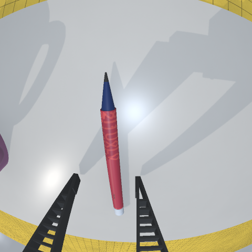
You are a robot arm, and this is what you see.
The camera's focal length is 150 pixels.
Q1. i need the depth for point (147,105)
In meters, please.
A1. That's 0.097 m.

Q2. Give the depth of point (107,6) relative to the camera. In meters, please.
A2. Approximately 0.070 m.

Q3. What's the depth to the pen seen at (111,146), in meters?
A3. About 0.099 m.

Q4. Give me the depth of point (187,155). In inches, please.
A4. 4.4 in.

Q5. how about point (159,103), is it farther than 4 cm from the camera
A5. yes

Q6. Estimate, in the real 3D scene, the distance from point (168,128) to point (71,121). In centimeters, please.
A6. About 7.2 cm.

